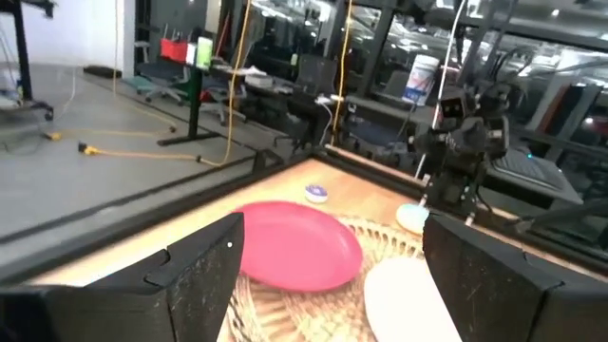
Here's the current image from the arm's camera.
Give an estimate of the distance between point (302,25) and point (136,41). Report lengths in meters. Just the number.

2.54

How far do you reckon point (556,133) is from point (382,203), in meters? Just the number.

3.35

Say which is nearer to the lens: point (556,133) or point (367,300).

point (367,300)

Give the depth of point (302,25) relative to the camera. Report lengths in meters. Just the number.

3.45

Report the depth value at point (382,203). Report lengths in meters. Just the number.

0.69

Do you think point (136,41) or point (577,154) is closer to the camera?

point (577,154)

